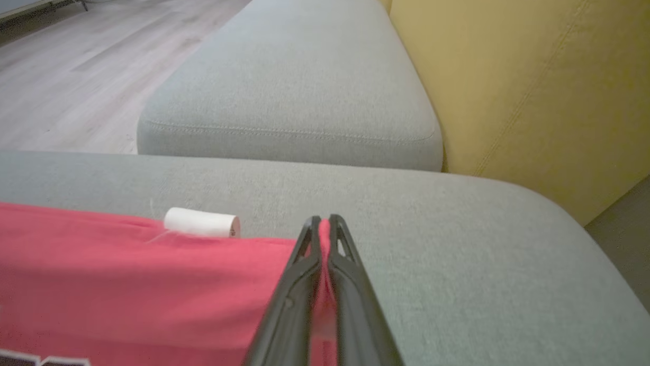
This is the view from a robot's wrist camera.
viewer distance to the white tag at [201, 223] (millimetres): 138
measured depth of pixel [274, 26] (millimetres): 699
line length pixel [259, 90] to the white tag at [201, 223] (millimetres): 379
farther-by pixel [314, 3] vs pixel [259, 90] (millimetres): 466
